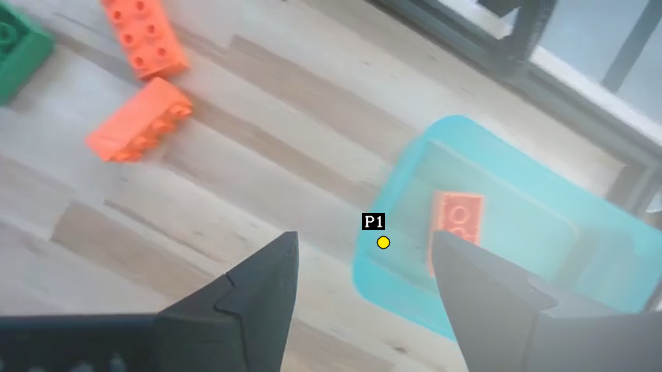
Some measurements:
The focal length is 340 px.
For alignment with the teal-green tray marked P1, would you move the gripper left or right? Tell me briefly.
Hmm, right.
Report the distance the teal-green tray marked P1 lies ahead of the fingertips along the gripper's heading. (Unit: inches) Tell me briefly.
Roughly 5.7 inches ahead of the tips.
